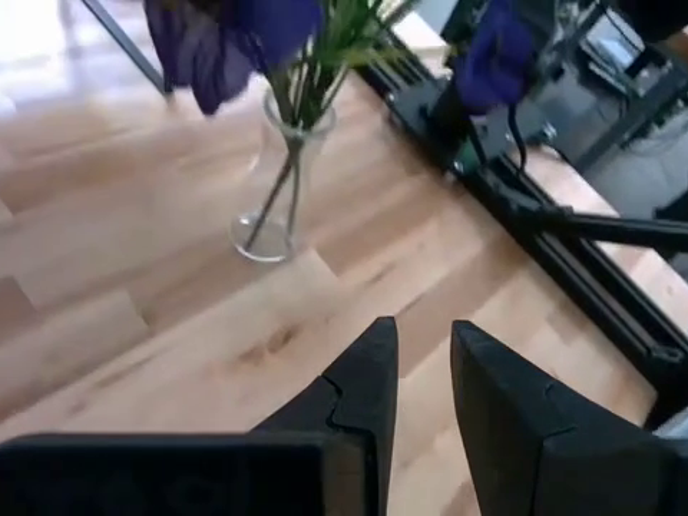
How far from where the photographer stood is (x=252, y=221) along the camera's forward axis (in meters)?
0.400

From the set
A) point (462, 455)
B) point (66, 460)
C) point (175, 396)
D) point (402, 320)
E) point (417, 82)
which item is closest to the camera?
point (66, 460)

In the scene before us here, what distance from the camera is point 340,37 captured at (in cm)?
25.5

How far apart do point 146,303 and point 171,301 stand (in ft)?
0.052

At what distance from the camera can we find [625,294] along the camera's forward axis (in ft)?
1.561

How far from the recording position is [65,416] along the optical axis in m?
0.293

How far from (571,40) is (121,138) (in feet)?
7.957

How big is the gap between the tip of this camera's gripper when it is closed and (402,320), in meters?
0.292

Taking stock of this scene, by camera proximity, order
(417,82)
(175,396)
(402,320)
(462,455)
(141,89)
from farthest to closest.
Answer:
(417,82) → (141,89) → (402,320) → (462,455) → (175,396)

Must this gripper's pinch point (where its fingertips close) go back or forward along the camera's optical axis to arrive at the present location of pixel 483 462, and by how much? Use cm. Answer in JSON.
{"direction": "back", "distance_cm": 2.4}

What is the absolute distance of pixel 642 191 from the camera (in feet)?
6.919

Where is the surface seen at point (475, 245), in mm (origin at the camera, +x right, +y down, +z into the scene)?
(135, -13, 468)

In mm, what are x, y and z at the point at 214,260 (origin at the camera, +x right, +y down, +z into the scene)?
(-101, 2, 377)

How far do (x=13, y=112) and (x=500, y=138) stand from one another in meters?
0.468

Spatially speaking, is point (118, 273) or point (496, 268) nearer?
point (118, 273)

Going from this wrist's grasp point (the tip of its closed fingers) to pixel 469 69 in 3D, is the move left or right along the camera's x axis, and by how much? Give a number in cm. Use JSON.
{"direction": "right", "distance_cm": 9.7}

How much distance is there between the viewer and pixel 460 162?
19.57 inches

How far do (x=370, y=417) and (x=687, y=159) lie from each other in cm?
302.4

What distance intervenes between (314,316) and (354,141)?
21.2cm

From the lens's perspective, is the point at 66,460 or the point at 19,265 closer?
the point at 66,460

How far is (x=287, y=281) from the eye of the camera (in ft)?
1.264

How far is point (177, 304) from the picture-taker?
349mm

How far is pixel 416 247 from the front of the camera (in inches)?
17.49

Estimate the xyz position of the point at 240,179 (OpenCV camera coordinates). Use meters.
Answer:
(-0.092, -0.070, 0.425)

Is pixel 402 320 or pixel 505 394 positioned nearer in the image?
pixel 505 394

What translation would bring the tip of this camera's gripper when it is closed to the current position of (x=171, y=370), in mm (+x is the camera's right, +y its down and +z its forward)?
(-136, 56, 216)

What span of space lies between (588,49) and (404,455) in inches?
98.00
